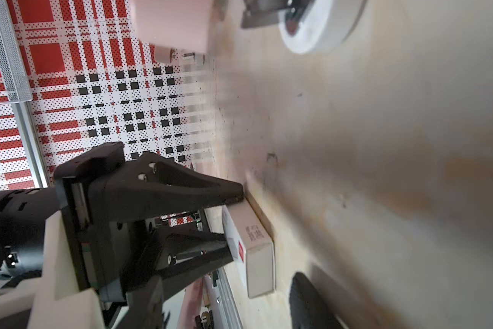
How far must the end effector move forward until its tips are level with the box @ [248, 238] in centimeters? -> Around 3.5 cm.
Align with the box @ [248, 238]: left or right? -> Right.
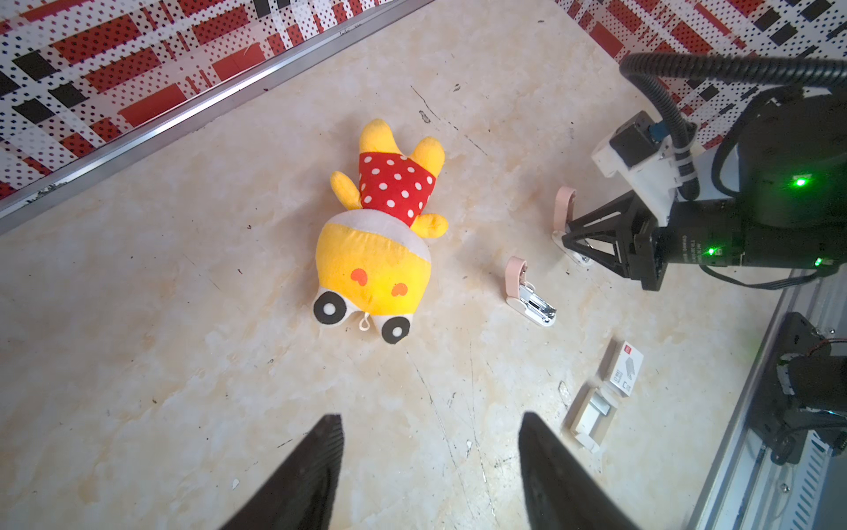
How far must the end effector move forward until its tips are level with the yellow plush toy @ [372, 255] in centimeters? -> Around 18.4 cm.
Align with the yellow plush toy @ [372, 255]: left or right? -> Left.
